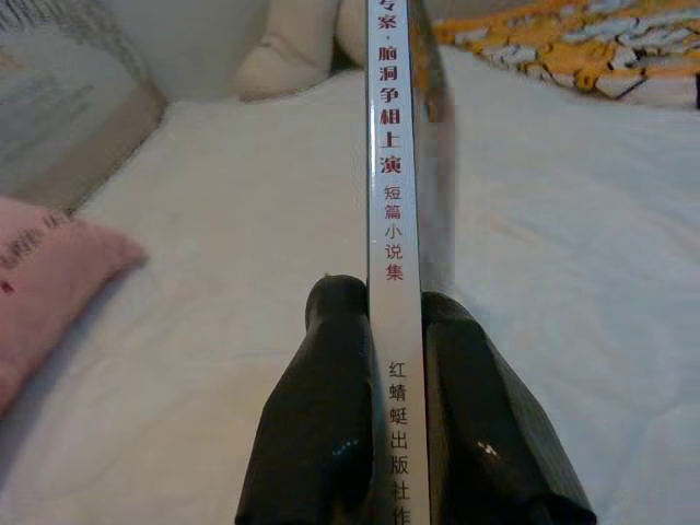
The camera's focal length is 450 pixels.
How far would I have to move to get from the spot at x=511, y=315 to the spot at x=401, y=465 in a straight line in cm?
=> about 27.7 cm
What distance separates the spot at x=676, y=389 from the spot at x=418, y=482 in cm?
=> about 25.1 cm
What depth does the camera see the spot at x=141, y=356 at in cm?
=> about 36.2 cm
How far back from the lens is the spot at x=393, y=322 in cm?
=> about 8.1 cm
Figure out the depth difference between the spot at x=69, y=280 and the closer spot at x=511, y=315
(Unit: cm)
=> about 6.4 cm
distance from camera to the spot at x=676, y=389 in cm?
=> about 24.9 cm
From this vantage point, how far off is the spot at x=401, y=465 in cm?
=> about 7.0 cm
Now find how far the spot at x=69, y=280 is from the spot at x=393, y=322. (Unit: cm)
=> about 40.1 cm
